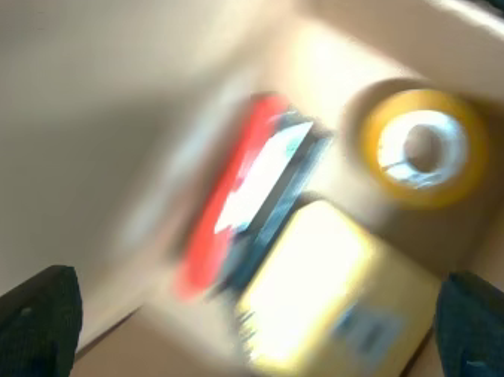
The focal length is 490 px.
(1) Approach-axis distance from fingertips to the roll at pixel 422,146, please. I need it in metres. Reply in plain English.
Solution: Counting only the direction the gripper points, the roll at pixel 422,146 is ahead of the jaw tips by 0.14 metres.
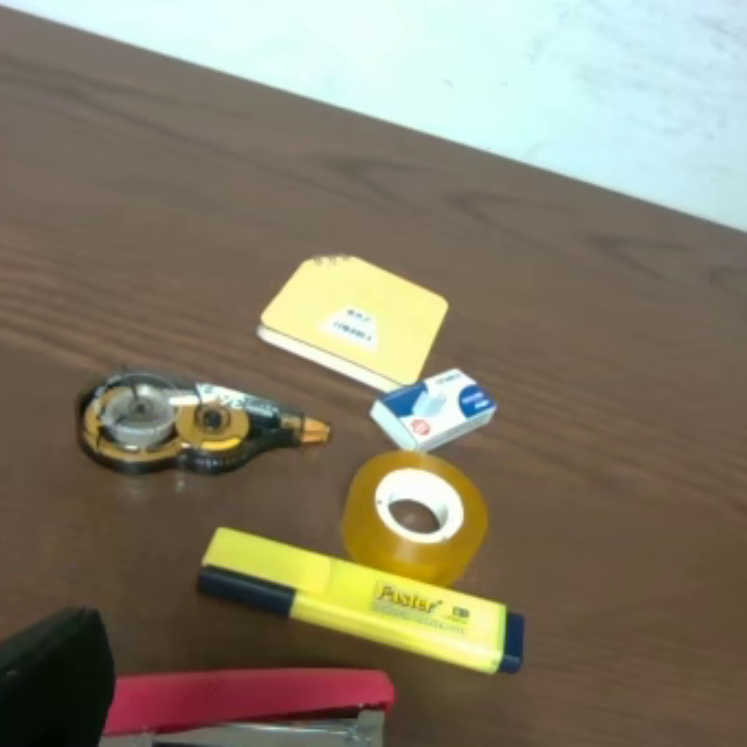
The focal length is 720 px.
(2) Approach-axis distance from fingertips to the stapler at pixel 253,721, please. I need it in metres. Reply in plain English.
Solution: Counting only the direction the gripper points, the stapler at pixel 253,721 is ahead of the jaw tips by 0.07 metres.
